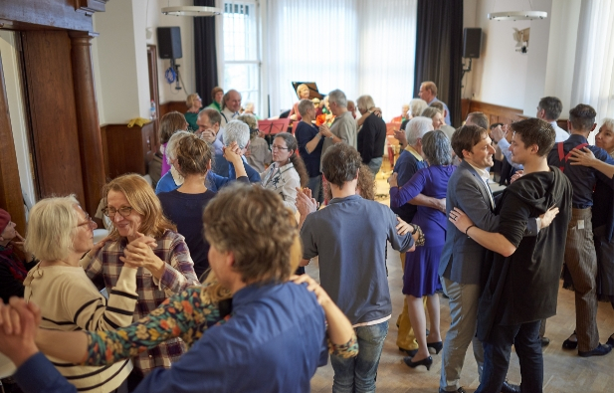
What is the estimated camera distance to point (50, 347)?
3.56 feet

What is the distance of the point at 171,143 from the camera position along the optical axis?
2.77 meters

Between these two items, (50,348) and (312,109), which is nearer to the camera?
(50,348)

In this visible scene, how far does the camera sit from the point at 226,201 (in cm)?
108

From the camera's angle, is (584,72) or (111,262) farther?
(584,72)

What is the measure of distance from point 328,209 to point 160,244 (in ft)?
2.19

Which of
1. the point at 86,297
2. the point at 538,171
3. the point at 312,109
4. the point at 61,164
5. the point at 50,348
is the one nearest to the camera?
the point at 50,348

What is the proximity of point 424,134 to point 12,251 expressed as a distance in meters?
2.39

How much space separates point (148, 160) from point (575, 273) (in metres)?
4.99

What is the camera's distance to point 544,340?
3.39m

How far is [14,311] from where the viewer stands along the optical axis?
102cm

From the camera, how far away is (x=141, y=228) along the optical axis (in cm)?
186

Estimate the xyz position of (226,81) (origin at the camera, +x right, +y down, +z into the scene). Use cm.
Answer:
(-150, -214, 959)

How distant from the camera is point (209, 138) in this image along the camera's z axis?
3.99 meters

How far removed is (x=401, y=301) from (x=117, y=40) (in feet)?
14.4

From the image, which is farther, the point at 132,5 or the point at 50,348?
the point at 132,5

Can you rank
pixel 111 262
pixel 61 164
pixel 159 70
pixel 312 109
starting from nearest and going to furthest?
1. pixel 111 262
2. pixel 61 164
3. pixel 312 109
4. pixel 159 70

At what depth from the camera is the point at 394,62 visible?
10211 millimetres

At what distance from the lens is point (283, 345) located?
40.0 inches

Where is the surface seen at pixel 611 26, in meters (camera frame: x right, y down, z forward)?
(3.33, -1.86, 5.64)

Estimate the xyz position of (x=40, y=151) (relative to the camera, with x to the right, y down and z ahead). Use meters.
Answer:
(-2.18, -0.37, 4.23)

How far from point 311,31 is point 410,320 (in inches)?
314

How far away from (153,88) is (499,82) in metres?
5.52
